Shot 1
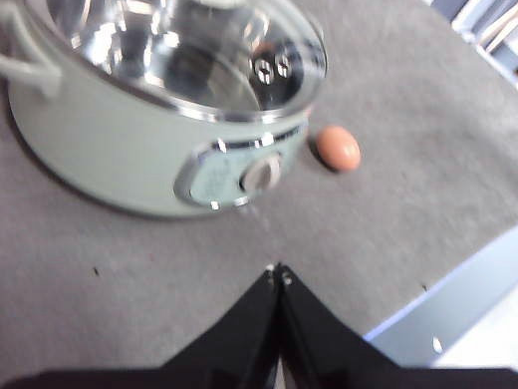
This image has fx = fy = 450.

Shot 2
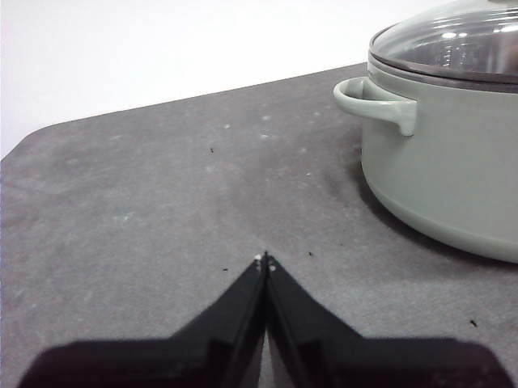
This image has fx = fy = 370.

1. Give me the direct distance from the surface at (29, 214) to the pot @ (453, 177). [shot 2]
443 mm.
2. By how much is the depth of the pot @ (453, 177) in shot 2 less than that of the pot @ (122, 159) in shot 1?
73 mm.
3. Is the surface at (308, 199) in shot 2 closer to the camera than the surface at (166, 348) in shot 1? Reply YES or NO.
NO.
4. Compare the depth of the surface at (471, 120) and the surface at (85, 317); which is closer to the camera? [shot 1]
The surface at (85, 317).
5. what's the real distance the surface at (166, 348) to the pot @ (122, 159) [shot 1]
137 mm.
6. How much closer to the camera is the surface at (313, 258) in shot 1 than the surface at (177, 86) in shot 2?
301 mm.
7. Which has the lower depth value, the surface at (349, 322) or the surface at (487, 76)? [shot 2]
The surface at (487, 76).
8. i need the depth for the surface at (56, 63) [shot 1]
282 mm.
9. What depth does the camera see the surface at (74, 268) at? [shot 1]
338 mm.
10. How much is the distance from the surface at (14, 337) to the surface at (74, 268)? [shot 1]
59 mm.
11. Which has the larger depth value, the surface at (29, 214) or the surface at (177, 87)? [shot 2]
The surface at (177, 87).
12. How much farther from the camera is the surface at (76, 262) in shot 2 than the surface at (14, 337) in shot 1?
47 mm.
